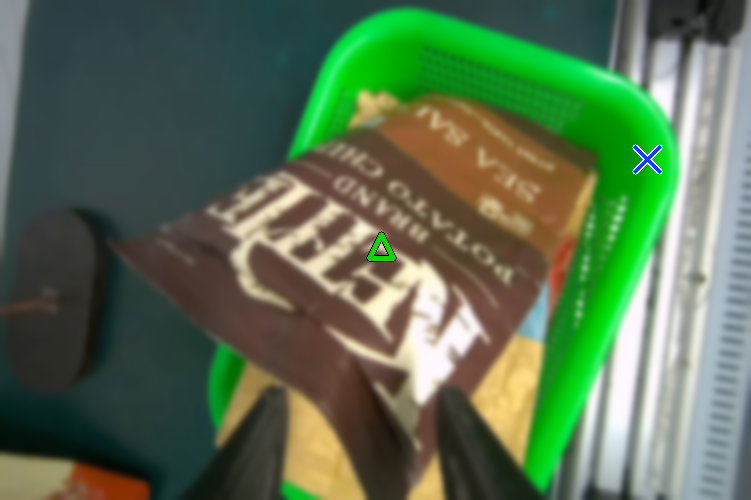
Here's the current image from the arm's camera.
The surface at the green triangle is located 7.2 cm from the end effector's fingertips.
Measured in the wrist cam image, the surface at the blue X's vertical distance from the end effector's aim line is 2.9 cm up.
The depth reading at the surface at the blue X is 21.6 cm.
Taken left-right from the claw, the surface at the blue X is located 19.5 cm to the right.
